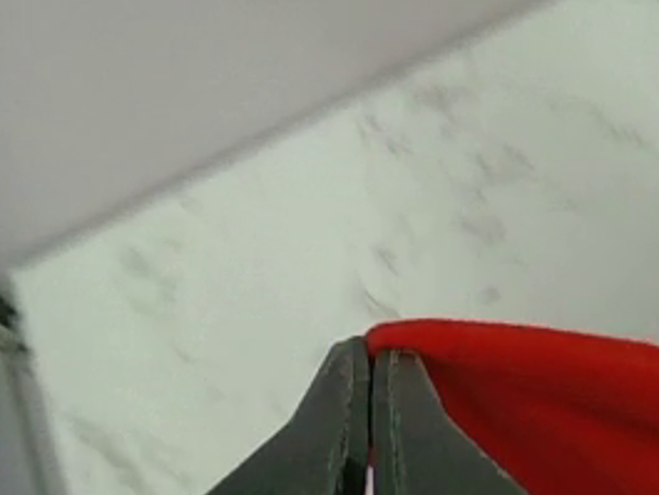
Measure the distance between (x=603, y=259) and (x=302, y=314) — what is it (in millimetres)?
188

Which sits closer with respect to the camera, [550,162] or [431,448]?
[431,448]

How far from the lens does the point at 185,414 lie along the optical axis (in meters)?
0.61

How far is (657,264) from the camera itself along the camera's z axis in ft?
1.85

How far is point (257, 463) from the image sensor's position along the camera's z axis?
9.8 centimetres

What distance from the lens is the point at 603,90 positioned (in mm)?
617

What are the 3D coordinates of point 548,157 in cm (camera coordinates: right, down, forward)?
(13.9, -5.6, 61.0)

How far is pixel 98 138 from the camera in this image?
615 mm

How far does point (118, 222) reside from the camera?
2.234 feet

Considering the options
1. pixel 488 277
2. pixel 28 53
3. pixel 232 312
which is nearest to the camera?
pixel 28 53

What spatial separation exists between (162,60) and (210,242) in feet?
0.44

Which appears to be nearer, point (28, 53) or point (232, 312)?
point (28, 53)

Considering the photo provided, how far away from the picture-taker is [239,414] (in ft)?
1.98

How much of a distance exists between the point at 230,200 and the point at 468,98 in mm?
174

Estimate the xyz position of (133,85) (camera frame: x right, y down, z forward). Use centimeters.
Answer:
(-11.6, -9.6, 58.6)

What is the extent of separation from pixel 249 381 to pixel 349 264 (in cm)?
9.6

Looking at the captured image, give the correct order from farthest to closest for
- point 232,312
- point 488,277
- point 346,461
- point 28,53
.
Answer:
point 232,312
point 488,277
point 28,53
point 346,461

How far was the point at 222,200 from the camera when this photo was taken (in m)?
0.67

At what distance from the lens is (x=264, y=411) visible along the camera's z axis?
1.965 feet

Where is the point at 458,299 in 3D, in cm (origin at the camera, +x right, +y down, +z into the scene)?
(7.9, 3.2, 59.1)

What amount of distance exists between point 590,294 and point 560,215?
0.180ft

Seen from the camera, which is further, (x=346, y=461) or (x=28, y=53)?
(x=28, y=53)

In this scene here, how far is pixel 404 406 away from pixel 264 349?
50.4 centimetres
